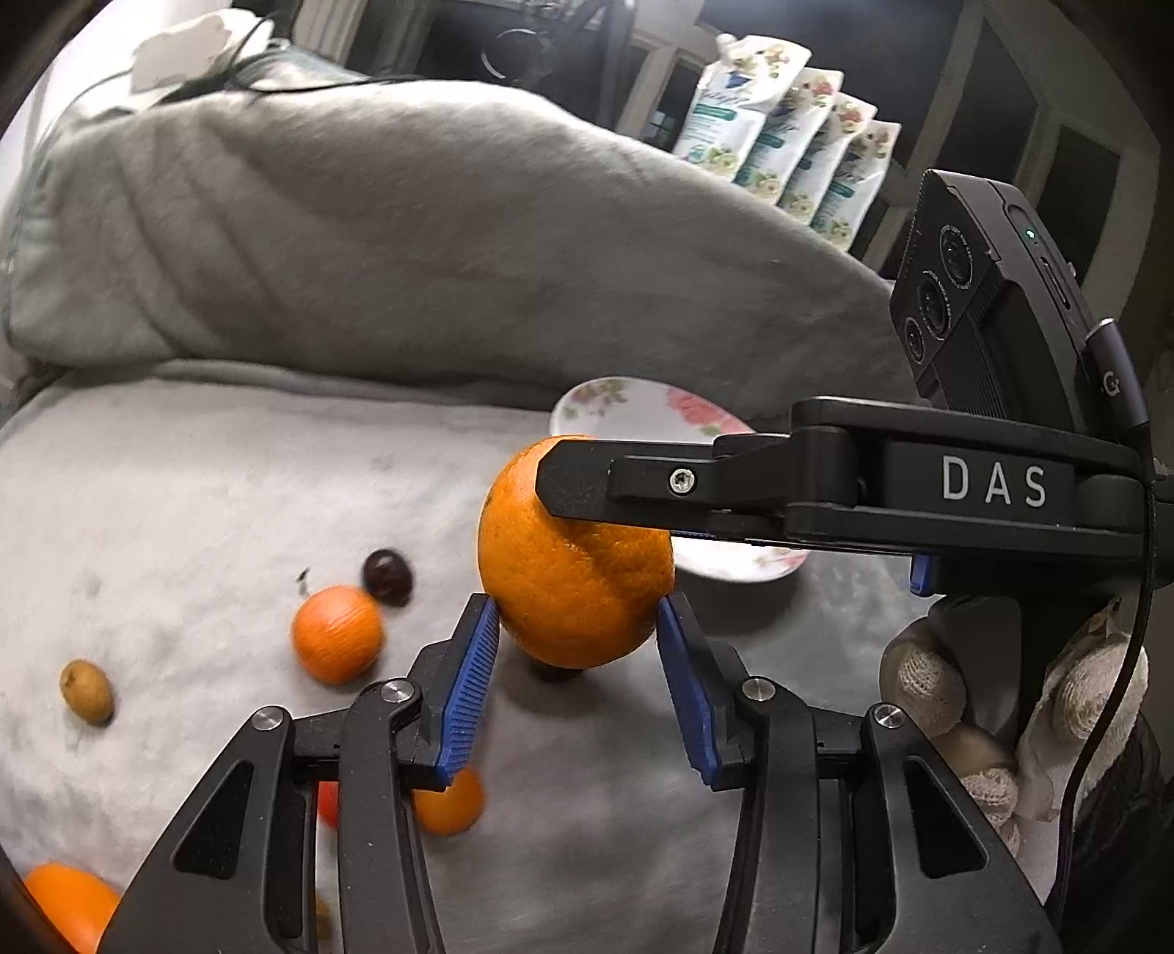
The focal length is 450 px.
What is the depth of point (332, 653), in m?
0.129
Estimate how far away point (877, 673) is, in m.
0.223
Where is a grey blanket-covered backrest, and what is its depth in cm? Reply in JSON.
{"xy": [470, 240], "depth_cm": 21.3}
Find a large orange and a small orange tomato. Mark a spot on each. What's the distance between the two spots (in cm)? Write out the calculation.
Large orange: at (577, 591), depth ≈ 11.4 cm
Small orange tomato: at (442, 813), depth ≈ 10.9 cm
Offset in the image plane ≈ 8.6 cm
Depth offset = 11.4 - 10.9 = 0.5 cm
Straight-line distance = √(offset in the image plane² + depth offset²) = √(8.6² + 0.5²) = 8.6 cm
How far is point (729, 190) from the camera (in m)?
0.236
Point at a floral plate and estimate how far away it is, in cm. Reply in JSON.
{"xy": [613, 409], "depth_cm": 30.7}
